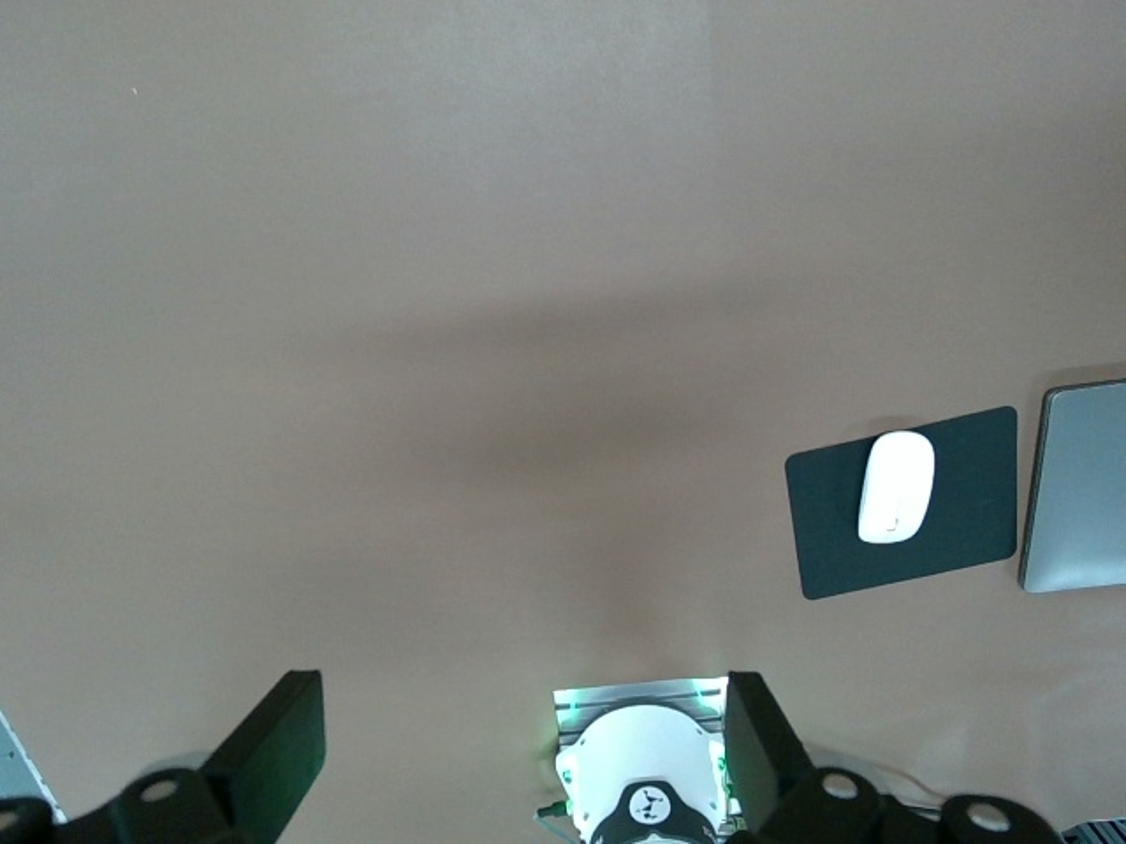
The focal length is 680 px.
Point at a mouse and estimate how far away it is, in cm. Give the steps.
Location: (901, 461)
Edges: (863, 482), (929, 493)
Size in pixels = √((929 − 863)² + (493 − 482)²) = 67 px
Actual size ≈ 6.0 cm
Distance from the camera = focal length × actual size ÷ size in pixels = 680 × 6.0 ÷ 67 = 60.9 cm
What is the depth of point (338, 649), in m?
0.68
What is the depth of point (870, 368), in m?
0.57
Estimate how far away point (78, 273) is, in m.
0.54
